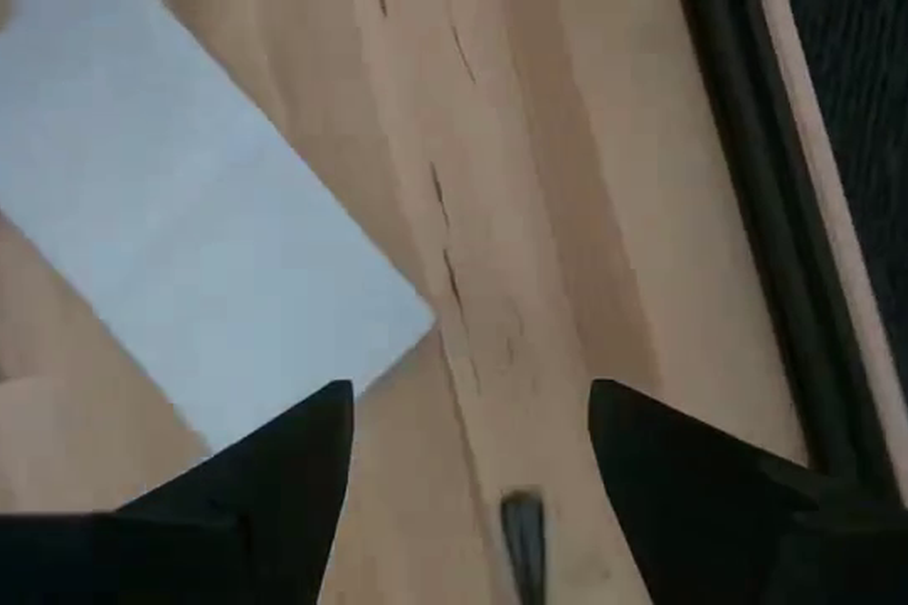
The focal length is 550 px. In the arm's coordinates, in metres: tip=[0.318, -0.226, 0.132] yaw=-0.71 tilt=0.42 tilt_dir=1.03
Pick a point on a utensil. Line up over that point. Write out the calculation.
Utensil: at (520, 536)
Spot straight below the gripper: (465, 364)
Gap right in the picture ~ 0.025 m
Gap up in the picture ~ -0.075 m
Picture right, in the arm's axes = (cos(yaw), sin(yaw)) = (cos(-0.71), sin(-0.71)) = (0.758, -0.652)
Picture up, in the arm's axes = (-sin(yaw), cos(yaw)) = (0.652, 0.758)
Move = gap right * picture right + gap up * picture up = 0.025 * (0.758, -0.652) + (-0.075) * (0.652, 0.758) = (-0.030, -0.073) m
New position = tip + move = (0.318, -0.226) + (-0.030, -0.073) = (0.288, -0.299) m
Length of the move = sqrt((-0.030)**2 + (-0.073)**2) = 0.079 m
Lined up before moving (within 0.02 m)? 0.079 >= 0.02, so no
